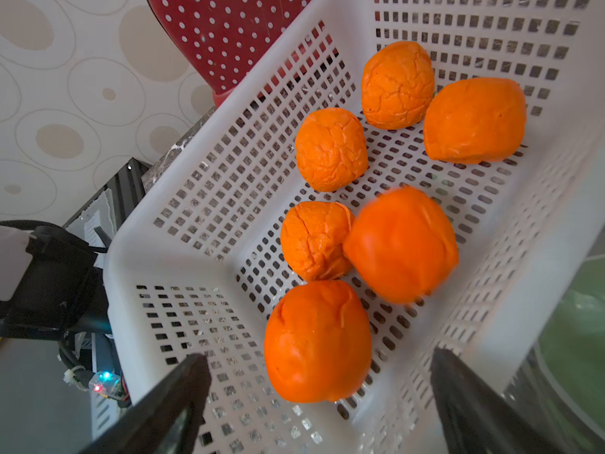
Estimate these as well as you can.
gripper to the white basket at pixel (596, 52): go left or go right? Right
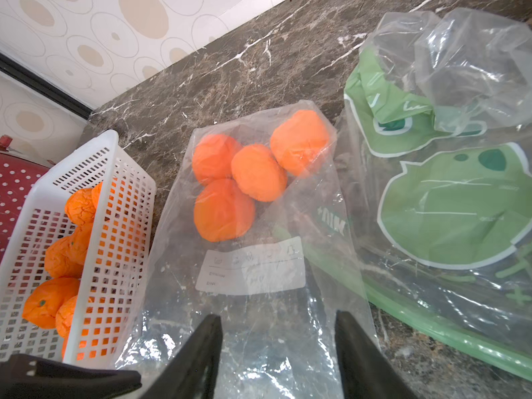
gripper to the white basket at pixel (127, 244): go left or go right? Left
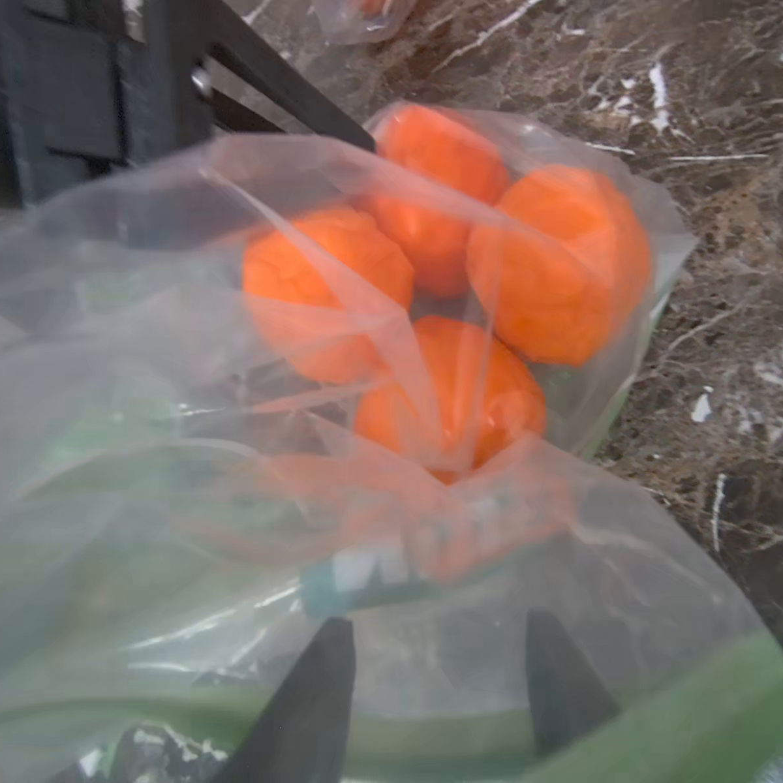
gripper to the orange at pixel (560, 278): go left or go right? Right
